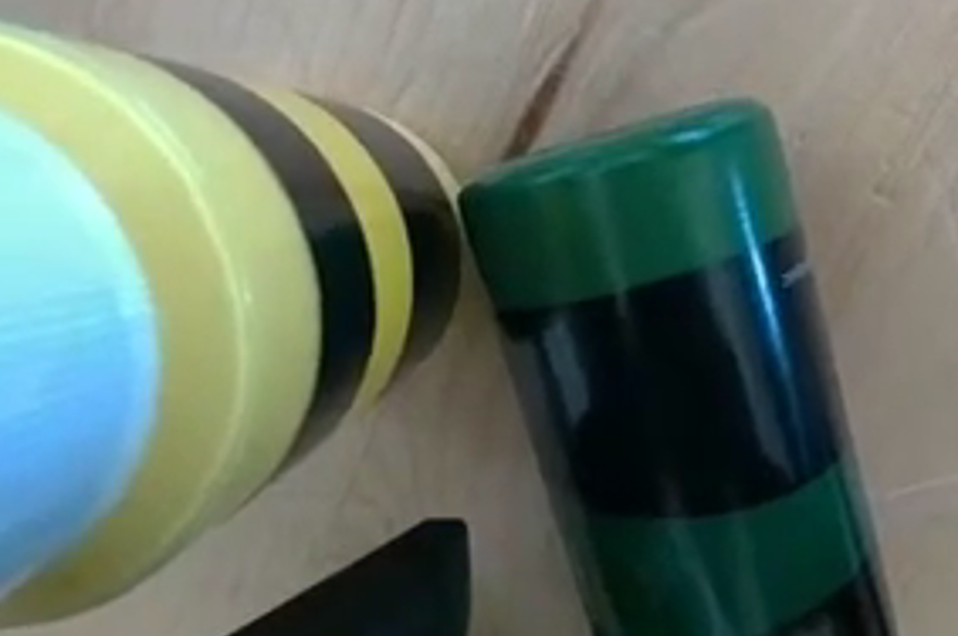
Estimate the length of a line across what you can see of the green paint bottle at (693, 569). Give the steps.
Actual size ≈ 3.1 cm
Endpoints: (584, 601), (867, 520)
Size in the image = √((867 - 584)² + (601 - 520)²) = 294 px
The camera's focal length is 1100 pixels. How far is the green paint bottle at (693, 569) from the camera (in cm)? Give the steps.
Depth = focal length × actual size / size in the image = 1100 × 3.1 / 294 = 11.6 cm
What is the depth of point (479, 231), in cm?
10.9
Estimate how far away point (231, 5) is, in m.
0.124
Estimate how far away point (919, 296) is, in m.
0.133
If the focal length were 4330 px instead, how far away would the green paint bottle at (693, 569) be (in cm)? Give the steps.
Depth = focal length × actual size / size in the image = 4330 × 3.1 / 294 = 45.7 cm
